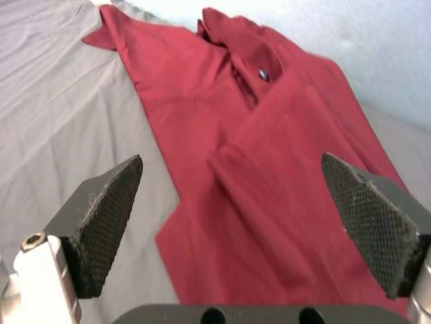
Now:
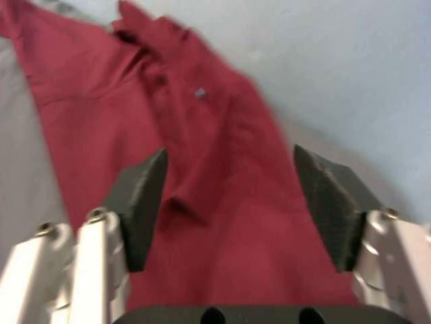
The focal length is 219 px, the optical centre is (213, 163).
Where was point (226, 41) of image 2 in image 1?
[311, 29]
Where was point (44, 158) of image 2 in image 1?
[158, 157]
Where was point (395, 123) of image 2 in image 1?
out of view
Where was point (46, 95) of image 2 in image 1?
[153, 99]
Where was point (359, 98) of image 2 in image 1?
out of view
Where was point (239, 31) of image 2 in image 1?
[328, 16]
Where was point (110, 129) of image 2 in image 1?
[212, 128]
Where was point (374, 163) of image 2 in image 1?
out of view
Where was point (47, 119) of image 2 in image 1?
[157, 121]
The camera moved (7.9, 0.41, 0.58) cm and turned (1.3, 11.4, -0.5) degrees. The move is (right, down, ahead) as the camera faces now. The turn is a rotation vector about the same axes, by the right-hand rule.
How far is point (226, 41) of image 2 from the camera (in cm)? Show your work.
Match in image 1: (311, 29)
Lens distortion: small, but non-square pixels can throw off triangulation
Depth ≈ 45.2 cm
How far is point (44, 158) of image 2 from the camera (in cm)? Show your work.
Match in image 1: (158, 157)
Lens distortion: small
With the camera's turn undone = (158, 157) rotated by (-1.3, -11.4, 0.5) degrees = (109, 161)
Disparity in x = 109 − 44 = 65 px
Pixels from centre = 109 − 213 = -104 px
Depth = (focal length × move right − pixels from centre × move ahead) ÷ disparity = (219 × 7.9 − (-104) × 0.58) ÷ 65 = (1730.1 − (-60.32)) ÷ 65 = 1790.42 ÷ 65 = 27.5 cm
